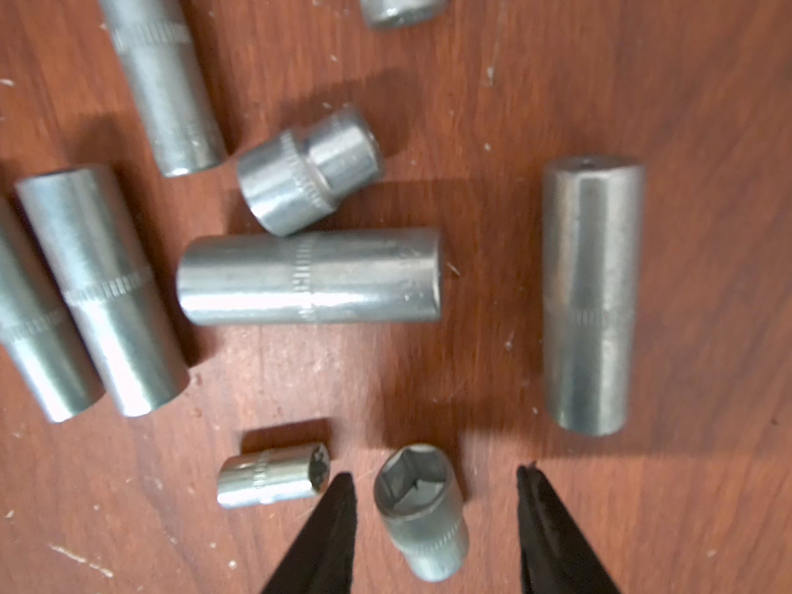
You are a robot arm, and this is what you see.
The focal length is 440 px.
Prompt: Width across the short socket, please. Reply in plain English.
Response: I'd say 0.017 m.

